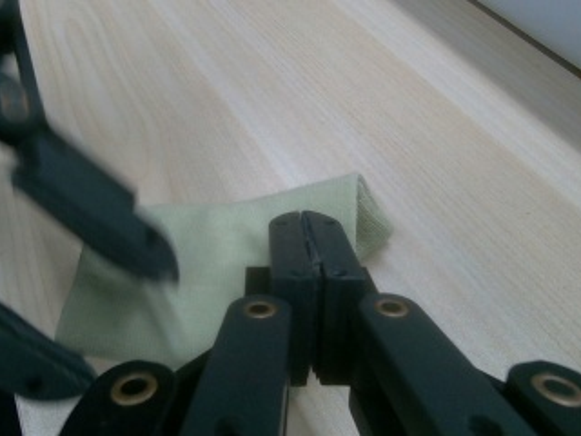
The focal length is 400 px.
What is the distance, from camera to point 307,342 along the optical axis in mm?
74

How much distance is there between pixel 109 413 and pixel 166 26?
0.21m

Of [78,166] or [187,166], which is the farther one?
[187,166]

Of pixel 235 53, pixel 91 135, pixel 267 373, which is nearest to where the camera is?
pixel 267 373

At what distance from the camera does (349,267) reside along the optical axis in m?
0.07

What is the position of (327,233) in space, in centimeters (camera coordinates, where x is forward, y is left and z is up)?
(8.6, -0.8, -0.3)

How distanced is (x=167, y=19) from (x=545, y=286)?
0.690 ft

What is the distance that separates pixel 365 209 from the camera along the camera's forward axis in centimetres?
11.6

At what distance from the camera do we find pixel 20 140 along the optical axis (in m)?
0.08

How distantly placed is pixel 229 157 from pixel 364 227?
0.06 metres

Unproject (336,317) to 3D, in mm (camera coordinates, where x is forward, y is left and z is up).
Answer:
(73, -8, -18)

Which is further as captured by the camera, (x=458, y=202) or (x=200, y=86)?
(x=200, y=86)

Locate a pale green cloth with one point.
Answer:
(220,249)

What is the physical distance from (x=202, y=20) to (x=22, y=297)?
0.521 ft

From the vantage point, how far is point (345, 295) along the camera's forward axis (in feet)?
0.24

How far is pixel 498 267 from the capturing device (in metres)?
0.14

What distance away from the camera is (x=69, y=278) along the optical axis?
0.14 meters

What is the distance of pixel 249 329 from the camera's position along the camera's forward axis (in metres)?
0.06
